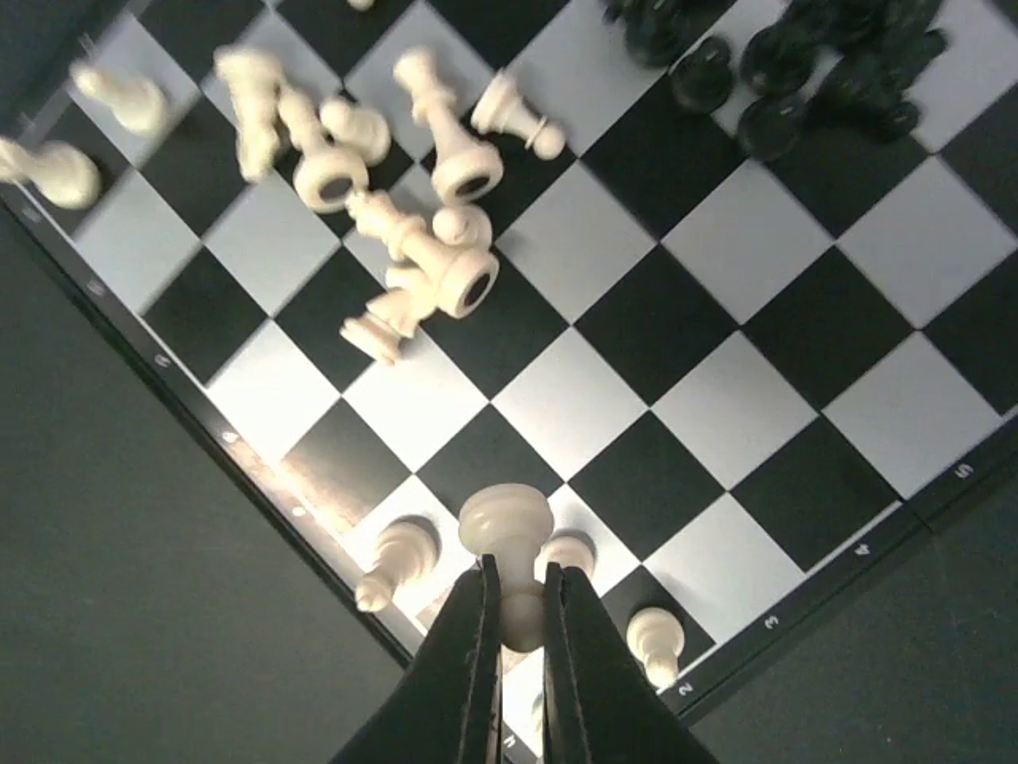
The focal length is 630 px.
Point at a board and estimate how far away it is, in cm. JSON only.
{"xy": [743, 365], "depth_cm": 16.7}
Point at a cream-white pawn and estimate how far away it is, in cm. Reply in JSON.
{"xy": [66, 175], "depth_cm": 18.1}
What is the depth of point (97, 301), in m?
0.193
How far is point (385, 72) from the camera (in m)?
0.173
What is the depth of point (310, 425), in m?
0.186
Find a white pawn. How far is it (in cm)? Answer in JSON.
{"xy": [500, 112], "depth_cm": 15.8}
